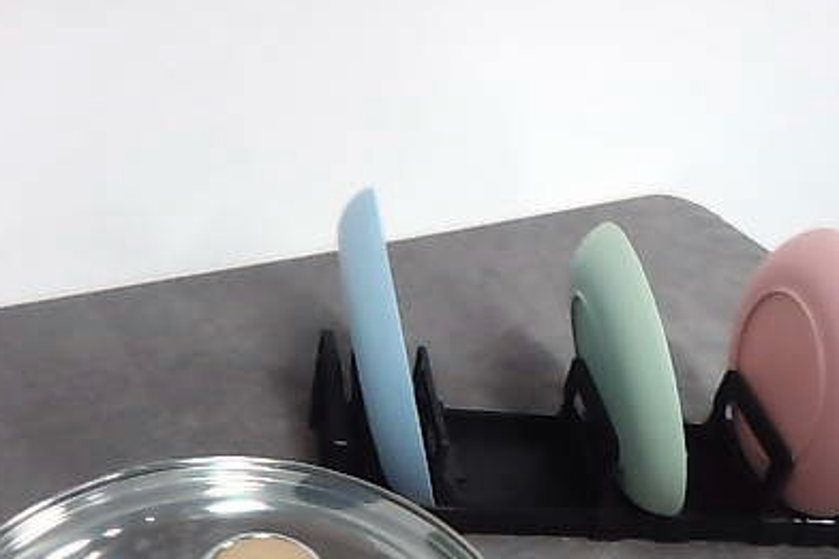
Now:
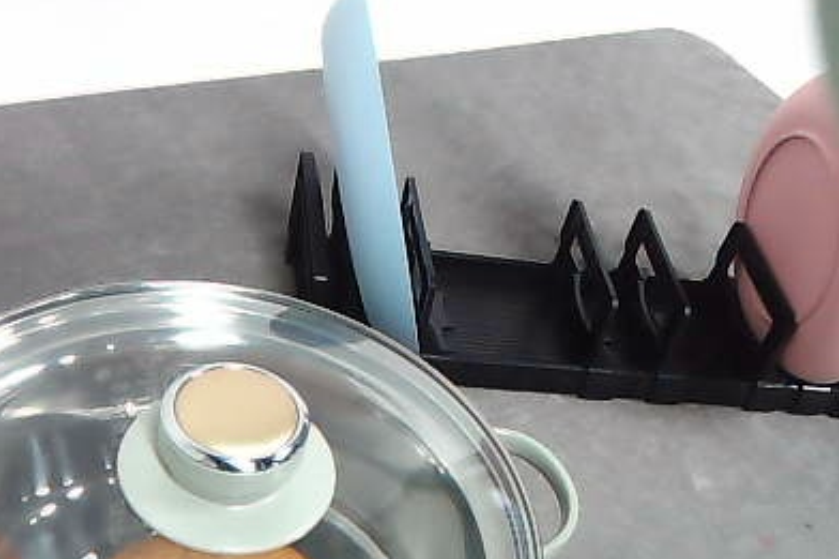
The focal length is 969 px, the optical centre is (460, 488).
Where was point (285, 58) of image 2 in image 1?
[307, 243]
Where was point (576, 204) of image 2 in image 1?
[578, 359]
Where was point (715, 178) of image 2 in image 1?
[710, 329]
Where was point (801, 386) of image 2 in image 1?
[804, 520]
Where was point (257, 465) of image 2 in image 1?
out of view
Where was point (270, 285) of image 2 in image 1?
[295, 452]
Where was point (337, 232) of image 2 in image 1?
[355, 399]
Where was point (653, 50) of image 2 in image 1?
[645, 214]
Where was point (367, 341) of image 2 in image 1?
[382, 501]
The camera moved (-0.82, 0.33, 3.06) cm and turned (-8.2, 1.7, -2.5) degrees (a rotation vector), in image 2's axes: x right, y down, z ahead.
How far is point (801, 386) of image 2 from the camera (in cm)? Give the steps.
Match in image 1: (804, 520)
Lens distortion: small
Without the rotation = (804, 520) rotated by (8.2, -1.7, 2.5) degrees = (775, 396)
Parallax in x = 775 - 801 = -26 px
Pixels from centre = 775 - 460 = 315 px
Depth = (focal length * move right - pixels from centre * move ahead) / parallax = (969 * (-0.82) - 315 * 3.06) / (-26) = (-794.58 - 963.9) / (-26) = -1758.48 / (-26) = 67.6 cm
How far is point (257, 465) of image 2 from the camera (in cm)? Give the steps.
Match in image 1: out of view, so can't triangulate
Depth: about 30.0 cm
